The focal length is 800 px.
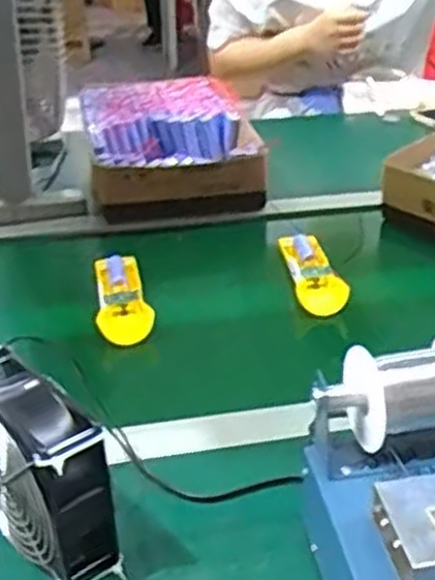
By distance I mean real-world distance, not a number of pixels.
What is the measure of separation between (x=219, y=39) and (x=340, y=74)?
226mm

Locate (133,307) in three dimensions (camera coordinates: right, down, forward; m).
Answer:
(-0.080, 0.018, 0.790)

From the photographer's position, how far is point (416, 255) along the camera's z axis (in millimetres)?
958

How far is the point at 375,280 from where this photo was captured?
0.960 meters

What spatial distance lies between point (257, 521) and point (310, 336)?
0.996 feet

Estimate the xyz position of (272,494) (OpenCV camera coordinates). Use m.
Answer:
(0.040, 0.149, 0.573)

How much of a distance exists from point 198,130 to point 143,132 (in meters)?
0.076

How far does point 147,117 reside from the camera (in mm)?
1128

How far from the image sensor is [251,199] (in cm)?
99.0

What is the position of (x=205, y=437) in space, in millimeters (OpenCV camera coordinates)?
(-9, 117, 631)

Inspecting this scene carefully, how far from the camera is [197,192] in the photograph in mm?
990

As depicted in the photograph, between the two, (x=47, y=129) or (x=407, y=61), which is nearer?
(x=47, y=129)

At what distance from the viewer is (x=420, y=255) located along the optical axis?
95.8 centimetres

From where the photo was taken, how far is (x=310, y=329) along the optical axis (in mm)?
827

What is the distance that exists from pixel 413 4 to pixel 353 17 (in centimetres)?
12.7

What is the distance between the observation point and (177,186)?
98.4 centimetres

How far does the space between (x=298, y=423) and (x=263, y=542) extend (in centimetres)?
12.0

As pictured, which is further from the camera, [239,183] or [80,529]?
[239,183]

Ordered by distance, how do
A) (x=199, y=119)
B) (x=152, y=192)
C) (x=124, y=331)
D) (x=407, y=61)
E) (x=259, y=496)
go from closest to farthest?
(x=259, y=496), (x=124, y=331), (x=152, y=192), (x=199, y=119), (x=407, y=61)

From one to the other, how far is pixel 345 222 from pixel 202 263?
0.625 feet

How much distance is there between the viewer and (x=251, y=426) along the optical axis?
2.097ft

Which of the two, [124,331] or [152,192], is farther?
[152,192]

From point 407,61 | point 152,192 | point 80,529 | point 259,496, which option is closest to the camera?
point 80,529
